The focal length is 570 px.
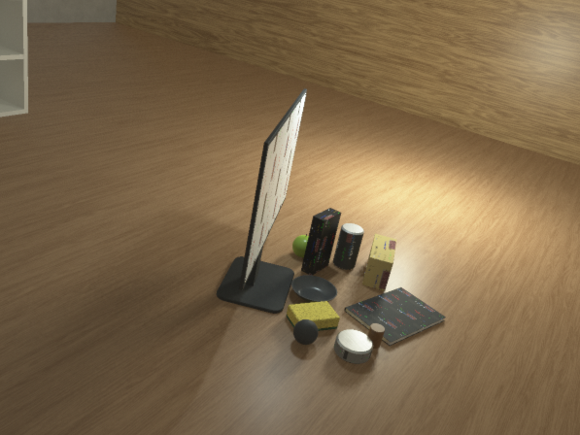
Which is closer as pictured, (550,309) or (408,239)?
(550,309)

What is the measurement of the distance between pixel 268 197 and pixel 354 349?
382 mm

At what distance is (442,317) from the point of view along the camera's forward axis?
4.829 ft

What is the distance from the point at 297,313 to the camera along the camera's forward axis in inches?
52.46

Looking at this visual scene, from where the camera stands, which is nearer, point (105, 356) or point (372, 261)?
point (105, 356)

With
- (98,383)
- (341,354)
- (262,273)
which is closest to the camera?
(98,383)

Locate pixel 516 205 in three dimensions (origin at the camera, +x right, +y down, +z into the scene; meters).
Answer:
(0.953, -0.051, 2.397)

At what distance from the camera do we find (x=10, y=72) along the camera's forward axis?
228.7cm

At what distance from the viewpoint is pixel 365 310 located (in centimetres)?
143.8

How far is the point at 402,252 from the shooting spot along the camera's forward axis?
5.891 feet

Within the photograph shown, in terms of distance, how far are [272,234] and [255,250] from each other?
52.3cm

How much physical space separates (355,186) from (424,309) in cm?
84.1

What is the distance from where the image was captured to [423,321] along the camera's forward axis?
4.719 ft

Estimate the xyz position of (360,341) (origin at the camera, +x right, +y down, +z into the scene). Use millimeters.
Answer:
(159, 278, 1276)

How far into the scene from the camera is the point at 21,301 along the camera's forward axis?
123.6 cm

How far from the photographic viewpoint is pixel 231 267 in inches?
59.33

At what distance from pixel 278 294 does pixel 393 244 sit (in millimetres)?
403
